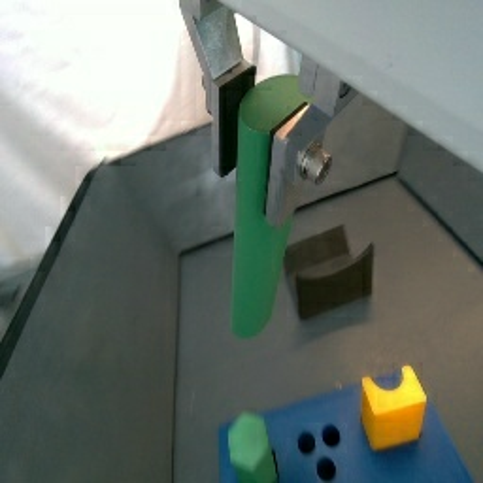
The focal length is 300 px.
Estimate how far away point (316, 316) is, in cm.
47.1
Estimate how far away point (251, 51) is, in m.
0.721
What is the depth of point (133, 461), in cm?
34.8
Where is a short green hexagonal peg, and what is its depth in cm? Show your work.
Pixel: (249, 449)
Edge pixels: (231, 453), (270, 445)
Size in pixels = sqrt((270 - 231)^2 + (453 - 445)^2) = 40 px
True size ≈ 3.6 cm
Distance = focal length * true size / size in pixels = 300 * 3.6 / 40 = 27.0 cm
